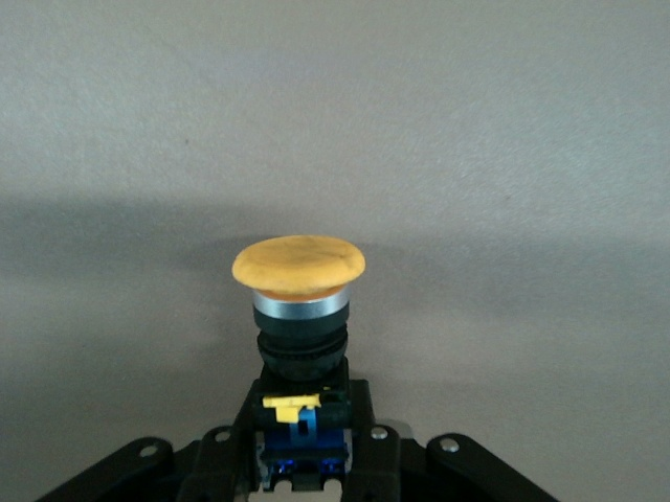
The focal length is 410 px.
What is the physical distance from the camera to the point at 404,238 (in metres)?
0.163

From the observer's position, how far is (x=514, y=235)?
0.164 meters

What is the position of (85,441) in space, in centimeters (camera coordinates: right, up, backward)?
(-10.7, -8.0, -17.0)

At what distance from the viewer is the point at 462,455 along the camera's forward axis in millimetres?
104

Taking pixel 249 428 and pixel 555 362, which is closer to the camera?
pixel 249 428

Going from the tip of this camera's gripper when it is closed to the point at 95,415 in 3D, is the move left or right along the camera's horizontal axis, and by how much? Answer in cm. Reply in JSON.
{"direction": "left", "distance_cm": 9.1}

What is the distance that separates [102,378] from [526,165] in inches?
7.63

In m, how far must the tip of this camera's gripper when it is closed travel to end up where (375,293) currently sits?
0.051

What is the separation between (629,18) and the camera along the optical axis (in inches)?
6.08

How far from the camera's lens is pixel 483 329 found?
16.8 cm

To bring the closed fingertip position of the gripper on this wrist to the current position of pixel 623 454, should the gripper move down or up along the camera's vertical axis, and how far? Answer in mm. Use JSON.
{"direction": "down", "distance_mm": 29}

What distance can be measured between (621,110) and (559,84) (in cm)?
2.7

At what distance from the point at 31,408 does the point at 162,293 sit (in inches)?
2.96

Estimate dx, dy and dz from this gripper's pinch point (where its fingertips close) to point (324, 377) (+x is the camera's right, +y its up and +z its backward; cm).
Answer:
(0.7, 2.2, 4.1)

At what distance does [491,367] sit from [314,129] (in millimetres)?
122

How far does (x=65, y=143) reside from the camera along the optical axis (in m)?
0.156

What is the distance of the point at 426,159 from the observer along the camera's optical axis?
15.9 centimetres

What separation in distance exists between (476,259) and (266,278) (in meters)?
0.093

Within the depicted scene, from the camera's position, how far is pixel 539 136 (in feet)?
0.522

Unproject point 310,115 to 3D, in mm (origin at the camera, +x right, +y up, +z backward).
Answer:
(-10, 53, -156)

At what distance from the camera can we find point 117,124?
15.5 centimetres

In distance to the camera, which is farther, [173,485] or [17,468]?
[17,468]

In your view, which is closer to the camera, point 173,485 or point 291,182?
point 173,485

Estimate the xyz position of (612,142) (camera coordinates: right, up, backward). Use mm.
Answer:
(110, 44, -160)

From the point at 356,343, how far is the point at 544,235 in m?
0.089
